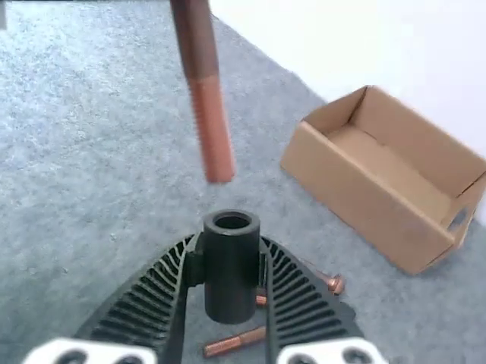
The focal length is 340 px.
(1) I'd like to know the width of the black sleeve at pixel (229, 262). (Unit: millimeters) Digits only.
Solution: 20
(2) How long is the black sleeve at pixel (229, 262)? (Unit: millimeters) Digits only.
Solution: 42
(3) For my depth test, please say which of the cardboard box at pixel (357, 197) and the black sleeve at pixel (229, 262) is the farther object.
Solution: cardboard box
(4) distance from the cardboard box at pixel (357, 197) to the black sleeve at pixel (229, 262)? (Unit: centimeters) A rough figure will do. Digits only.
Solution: 26
